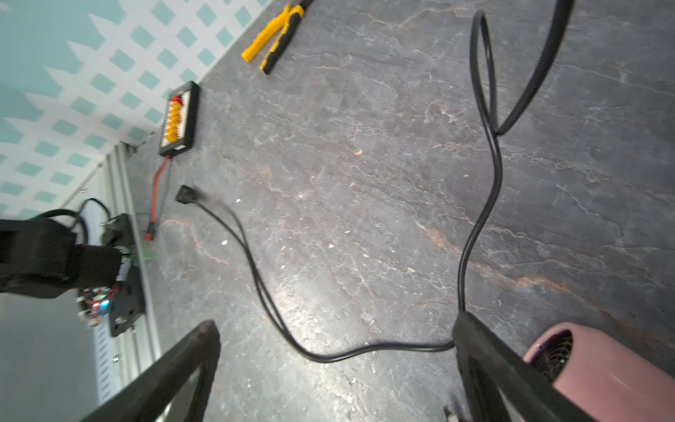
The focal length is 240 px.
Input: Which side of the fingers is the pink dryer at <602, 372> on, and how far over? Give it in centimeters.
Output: About 14.5 centimeters right.
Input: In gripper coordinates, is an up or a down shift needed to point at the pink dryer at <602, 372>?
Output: It's down.
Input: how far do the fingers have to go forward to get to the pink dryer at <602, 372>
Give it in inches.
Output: 0.6 inches along the approach axis.
